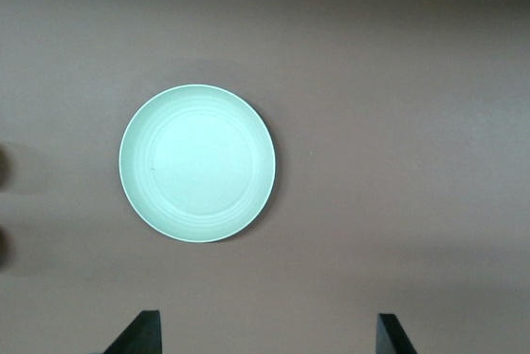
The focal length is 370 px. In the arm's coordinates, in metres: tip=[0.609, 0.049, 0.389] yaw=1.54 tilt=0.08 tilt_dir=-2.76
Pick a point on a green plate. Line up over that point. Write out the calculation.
Green plate: pixel (197, 152)
Spot straight below the gripper: (295, 215)
Offset right in the picture ≈ -0.144 m
Offset up in the picture ≈ 0.096 m
Picture right, in the arm's axes = (cos(yaw), sin(yaw)) = (cos(1.54), sin(1.54)) = (0.031, 1.000)
Picture up, in the arm's axes = (-sin(yaw), cos(yaw)) = (-1.000, 0.031)
Move = offset right · picture right + offset up · picture up = -0.144 · (0.031, 1.000) + 0.096 · (-1.000, 0.031) = (-0.100, -0.141) m
Target = tip + move = (0.609, 0.049) + (-0.100, -0.141) = (0.509, -0.092) m
Length of the move = √((-0.100)² + (-0.141)²) = 0.173 m
Lined up before moving (within 0.02 m)? 0.173 ≥ 0.02, so no
